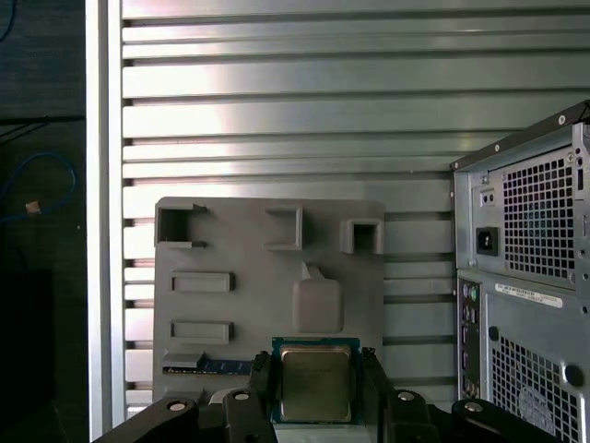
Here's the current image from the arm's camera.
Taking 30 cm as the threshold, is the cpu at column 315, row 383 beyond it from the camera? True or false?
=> False.
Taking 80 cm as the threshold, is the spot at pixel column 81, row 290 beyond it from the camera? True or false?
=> True.
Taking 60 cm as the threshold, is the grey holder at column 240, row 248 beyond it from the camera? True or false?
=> False.
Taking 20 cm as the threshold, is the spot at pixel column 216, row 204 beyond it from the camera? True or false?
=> True.
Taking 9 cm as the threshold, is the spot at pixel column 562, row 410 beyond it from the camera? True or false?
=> True.
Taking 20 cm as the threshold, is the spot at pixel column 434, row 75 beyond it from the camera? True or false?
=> True.
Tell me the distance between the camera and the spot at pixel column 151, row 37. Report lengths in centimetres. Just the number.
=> 36.2
